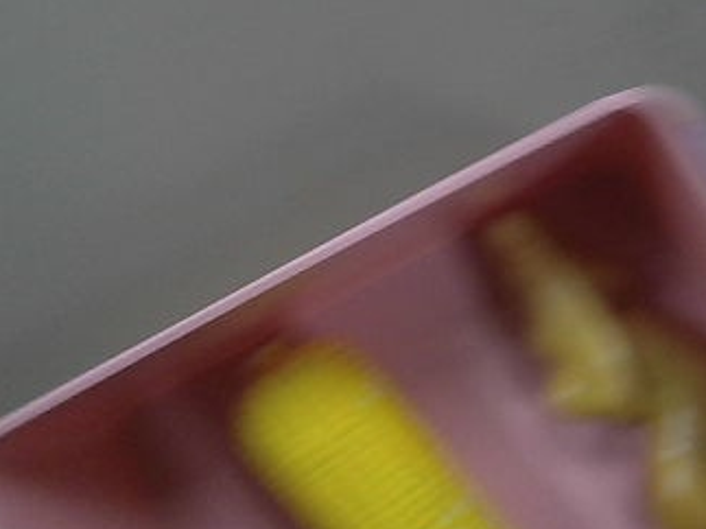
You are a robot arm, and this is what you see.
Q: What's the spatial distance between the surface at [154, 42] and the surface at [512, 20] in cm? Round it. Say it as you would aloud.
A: Fourteen centimetres.
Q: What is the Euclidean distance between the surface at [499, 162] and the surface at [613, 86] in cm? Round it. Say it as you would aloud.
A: Ten centimetres.
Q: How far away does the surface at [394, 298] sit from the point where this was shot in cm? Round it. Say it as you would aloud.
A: Thirty-eight centimetres.
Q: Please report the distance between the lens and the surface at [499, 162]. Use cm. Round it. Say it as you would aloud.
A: Twenty-nine centimetres.
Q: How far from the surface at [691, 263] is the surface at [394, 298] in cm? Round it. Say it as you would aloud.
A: Eleven centimetres.
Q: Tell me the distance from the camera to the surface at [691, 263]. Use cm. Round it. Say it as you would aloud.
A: Thirty-five centimetres.
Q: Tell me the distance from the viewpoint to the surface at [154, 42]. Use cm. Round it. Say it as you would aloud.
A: Forty centimetres.
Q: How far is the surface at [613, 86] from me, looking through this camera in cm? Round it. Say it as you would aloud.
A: Thirty-seven centimetres.
